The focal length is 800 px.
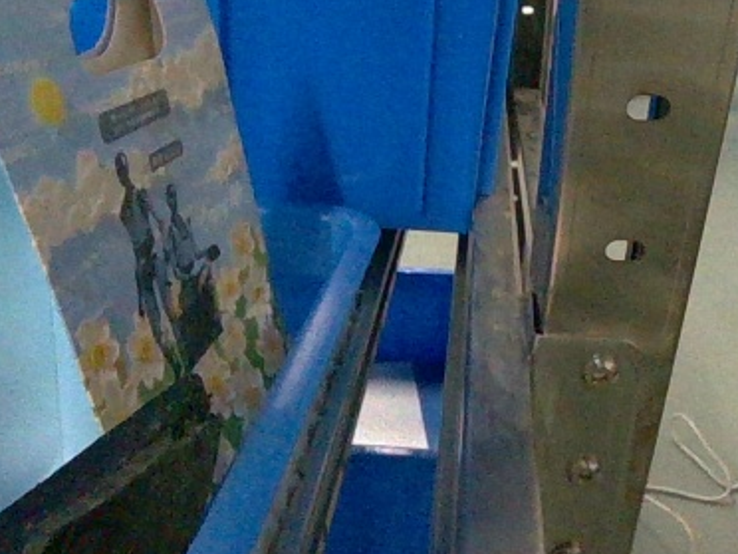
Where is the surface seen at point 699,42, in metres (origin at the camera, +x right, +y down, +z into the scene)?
(0.091, -0.065, 0.206)

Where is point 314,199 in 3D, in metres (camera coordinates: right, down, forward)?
(-0.027, -0.040, 0.411)

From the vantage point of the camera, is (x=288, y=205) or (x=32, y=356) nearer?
(x=32, y=356)

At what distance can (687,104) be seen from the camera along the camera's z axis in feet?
0.70

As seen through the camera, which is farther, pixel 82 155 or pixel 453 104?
pixel 453 104

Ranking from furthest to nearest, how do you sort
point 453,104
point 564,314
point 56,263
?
point 453,104 > point 564,314 > point 56,263

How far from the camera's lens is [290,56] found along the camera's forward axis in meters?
0.38

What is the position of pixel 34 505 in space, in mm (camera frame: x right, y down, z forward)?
(-31, 21, 81)

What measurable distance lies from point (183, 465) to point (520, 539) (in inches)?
5.49

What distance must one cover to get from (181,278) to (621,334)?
0.468 feet

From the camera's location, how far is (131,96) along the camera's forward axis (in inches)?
8.68

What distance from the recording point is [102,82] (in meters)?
0.21

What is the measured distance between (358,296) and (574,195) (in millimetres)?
118

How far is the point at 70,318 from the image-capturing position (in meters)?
0.19

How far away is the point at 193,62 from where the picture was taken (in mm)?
255

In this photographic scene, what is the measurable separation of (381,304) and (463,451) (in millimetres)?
131

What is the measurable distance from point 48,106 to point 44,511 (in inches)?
5.07

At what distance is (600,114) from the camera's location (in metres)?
0.22

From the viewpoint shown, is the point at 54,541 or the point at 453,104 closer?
the point at 54,541

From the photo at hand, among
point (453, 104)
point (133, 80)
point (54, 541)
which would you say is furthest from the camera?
point (453, 104)

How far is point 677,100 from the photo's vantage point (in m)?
0.21

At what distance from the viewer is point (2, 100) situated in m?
0.17

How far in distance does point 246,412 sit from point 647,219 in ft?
0.49
